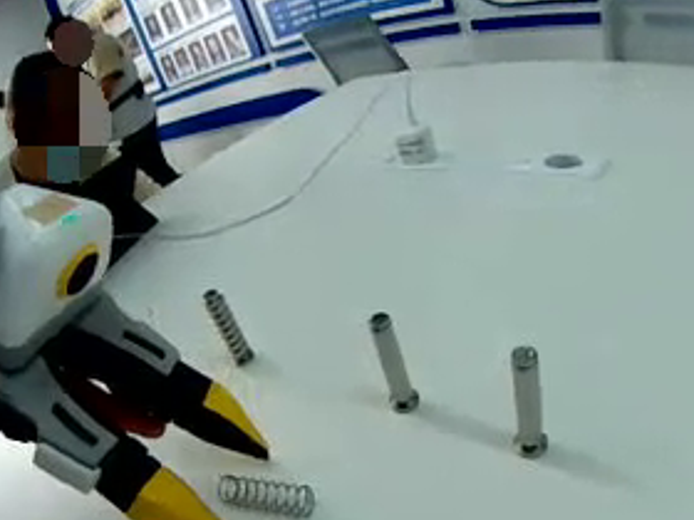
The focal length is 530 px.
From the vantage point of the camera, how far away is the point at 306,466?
0.829 ft

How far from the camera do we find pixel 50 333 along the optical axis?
8.34 inches

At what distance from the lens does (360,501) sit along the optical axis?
224mm

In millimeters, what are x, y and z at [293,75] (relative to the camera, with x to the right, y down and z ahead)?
(-302, -1085, 2901)

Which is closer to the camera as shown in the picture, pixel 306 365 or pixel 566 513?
pixel 566 513

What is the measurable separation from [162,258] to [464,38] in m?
2.034

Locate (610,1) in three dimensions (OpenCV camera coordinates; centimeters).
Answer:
(50.4, -54.3, 85.2)

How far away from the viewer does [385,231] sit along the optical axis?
46.2cm

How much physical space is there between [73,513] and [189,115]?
3704mm

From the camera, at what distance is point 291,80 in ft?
9.614

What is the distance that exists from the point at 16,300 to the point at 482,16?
7.604 feet

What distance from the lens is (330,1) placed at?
8.100 feet

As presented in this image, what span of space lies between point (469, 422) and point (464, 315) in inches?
3.59

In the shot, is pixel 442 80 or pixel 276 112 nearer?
pixel 442 80

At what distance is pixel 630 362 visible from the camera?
9.74 inches

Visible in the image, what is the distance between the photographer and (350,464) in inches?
9.67

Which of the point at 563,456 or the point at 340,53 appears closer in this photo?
the point at 563,456

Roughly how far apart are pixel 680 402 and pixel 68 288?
28.8cm

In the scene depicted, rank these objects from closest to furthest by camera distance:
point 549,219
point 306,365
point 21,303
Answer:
point 21,303
point 306,365
point 549,219

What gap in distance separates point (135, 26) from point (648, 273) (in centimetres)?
398.0

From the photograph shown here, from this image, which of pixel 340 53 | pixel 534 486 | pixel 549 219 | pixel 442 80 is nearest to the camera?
pixel 534 486

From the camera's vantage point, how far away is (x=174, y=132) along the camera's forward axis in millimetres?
3845

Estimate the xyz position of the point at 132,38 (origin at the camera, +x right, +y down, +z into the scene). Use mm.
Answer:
(-1571, -1750, 3475)
